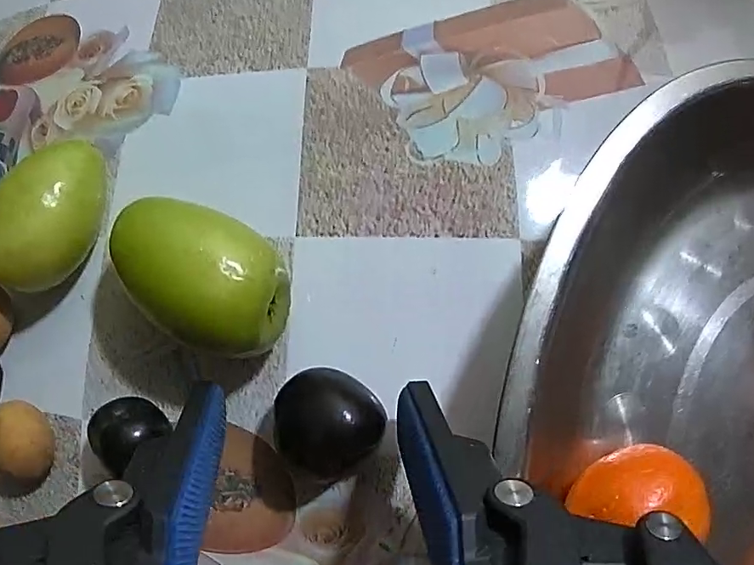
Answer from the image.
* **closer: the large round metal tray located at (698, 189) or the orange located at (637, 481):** orange
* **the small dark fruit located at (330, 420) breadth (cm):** 2.7
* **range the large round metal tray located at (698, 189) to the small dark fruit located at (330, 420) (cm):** 13.1
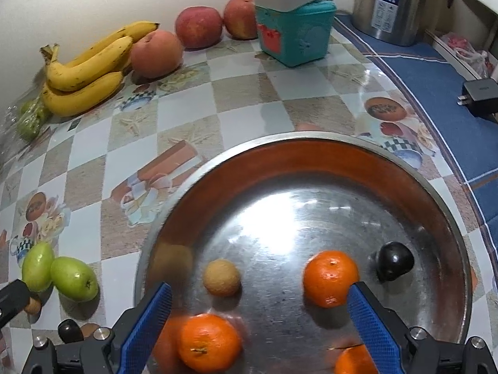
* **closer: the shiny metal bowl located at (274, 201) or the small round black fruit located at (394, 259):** small round black fruit
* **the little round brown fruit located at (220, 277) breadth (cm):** 2.5
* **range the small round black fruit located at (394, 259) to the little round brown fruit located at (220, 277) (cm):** 11.8
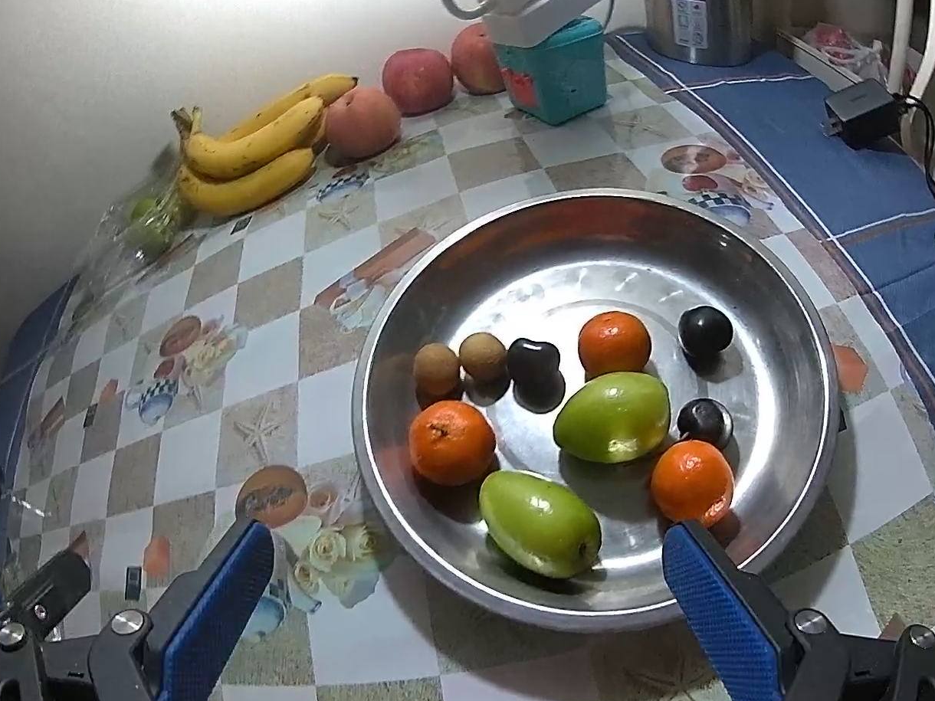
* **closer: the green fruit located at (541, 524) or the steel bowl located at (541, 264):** green fruit
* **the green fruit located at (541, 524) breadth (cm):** 3.6
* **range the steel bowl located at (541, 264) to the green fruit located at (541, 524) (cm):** 16.3
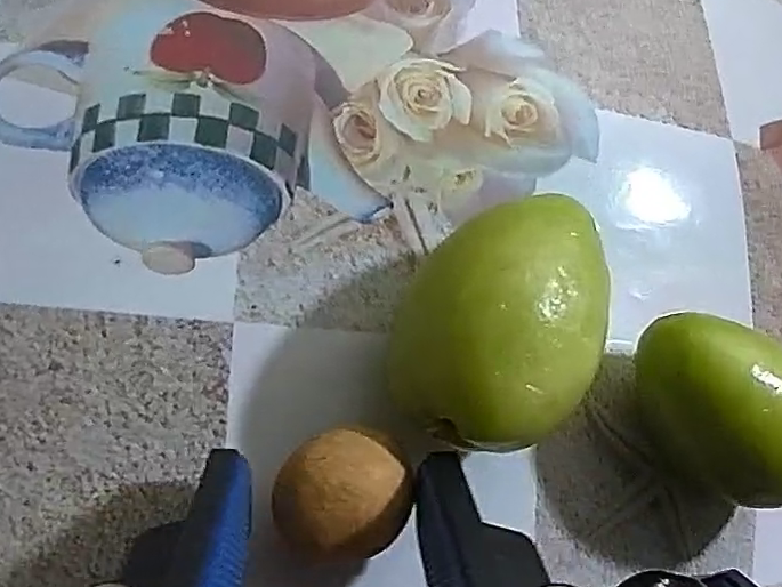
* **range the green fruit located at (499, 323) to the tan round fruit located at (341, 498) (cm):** 4.0
